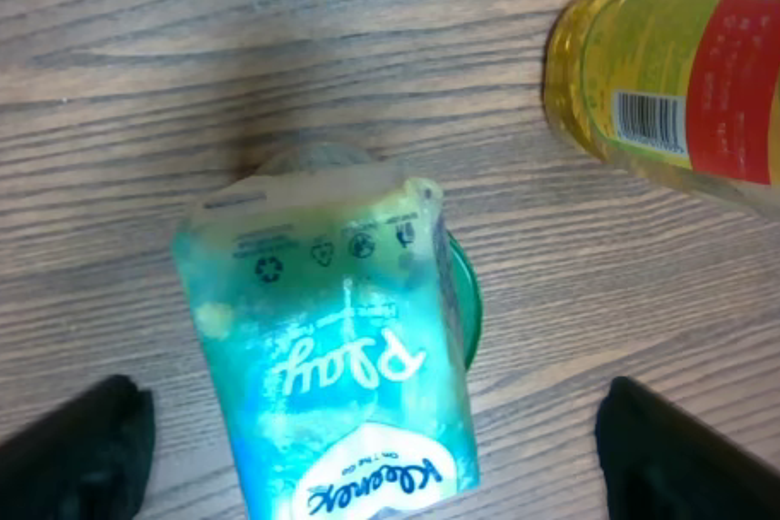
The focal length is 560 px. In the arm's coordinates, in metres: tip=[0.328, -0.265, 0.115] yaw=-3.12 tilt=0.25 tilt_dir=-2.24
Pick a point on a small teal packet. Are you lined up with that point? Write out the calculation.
Small teal packet: at (310, 252)
Spot straight below the gripper: (340, 371)
Gap right in the picture: about -0.006 m
Gap up in the picture: about 0.023 m
Picture right, in the arm's axes = (cos(yaw), sin(yaw)) = (cos(-3.12), sin(-3.12)) = (-1.000, -0.022)
Picture up, in the arm's axes = (-sin(yaw), cos(yaw)) = (0.022, -1.000)
Move = gap right * picture right + gap up * picture up = -0.006 * (-1.000, -0.022) + 0.023 * (0.022, -1.000) = (0.007, -0.023) m
Target = tip + move = (0.328, -0.265) + (0.007, -0.023) = (0.335, -0.288) m
Distance to move = sqrt(0.007^2 + (-0.023)^2) = 0.024 m
Lined up (within 0.02 m)? 0.024 >= 0.02, so no
